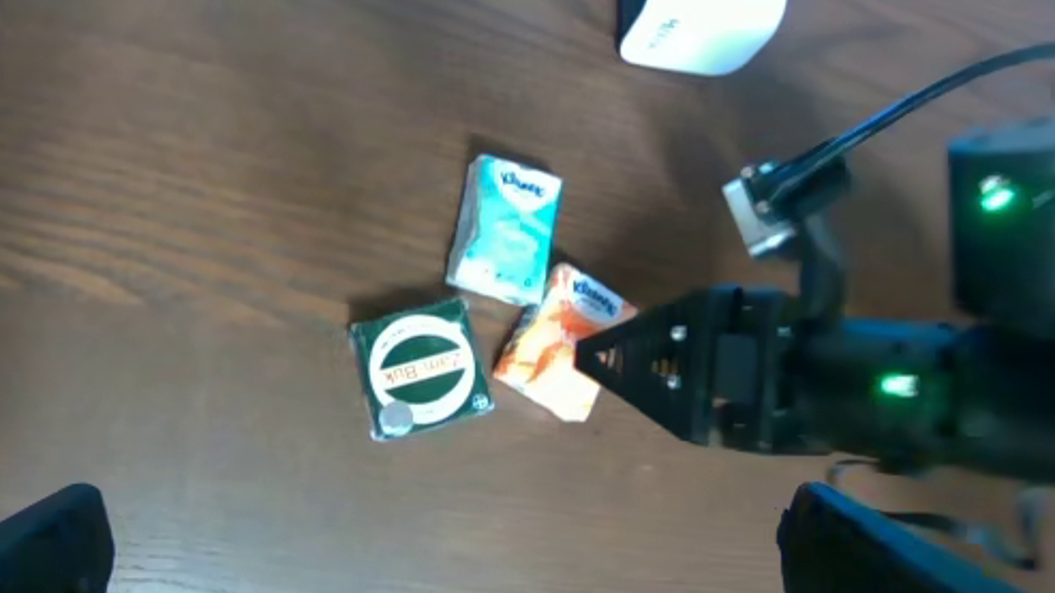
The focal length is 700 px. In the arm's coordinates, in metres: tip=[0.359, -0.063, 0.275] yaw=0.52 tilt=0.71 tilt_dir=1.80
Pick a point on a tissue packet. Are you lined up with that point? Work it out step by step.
Tissue packet: at (508, 215)
Where the gripper would land if lowered vertically: (305, 457)
Error right in the image ≈ 0.100 m
Error up in the image ≈ 0.130 m
Image right, in the arm's axes = (cos(yaw), sin(yaw)) = (cos(0.52), sin(0.52)) = (0.868, 0.497)
Image up, in the arm's axes = (-sin(yaw), cos(yaw)) = (-0.497, 0.868)
Move = error right * image right + error up * image up = 0.100 * (0.868, 0.497) + 0.130 * (-0.497, 0.868) = (0.022, 0.163) m
Goal = tip + move = (0.359, -0.063) + (0.022, 0.163) = (0.381, 0.100) m
Length of the move = sqrt(0.022^2 + 0.163^2) = 0.164 m
Lined up (within 0.02 m)? 0.164 >= 0.02, so no
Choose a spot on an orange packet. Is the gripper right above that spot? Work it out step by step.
Orange packet: at (585, 309)
Where the gripper would land if lowered vertically: (305, 457)
Error right in the image ≈ 0.145 m
Error up in the image ≈ 0.080 m
Image right, in the arm's axes = (cos(yaw), sin(yaw)) = (cos(0.52), sin(0.52)) = (0.868, 0.497)
Image up, in the arm's axes = (-sin(yaw), cos(yaw)) = (-0.497, 0.868)
Move = error right * image right + error up * image up = 0.145 * (0.868, 0.497) + 0.080 * (-0.497, 0.868) = (0.086, 0.142) m
Goal = tip + move = (0.359, -0.063) + (0.086, 0.142) = (0.445, 0.079) m
Length of the move = sqrt(0.086^2 + 0.142^2) = 0.166 m
Lined up (within 0.02 m)? 0.166 >= 0.02, so no
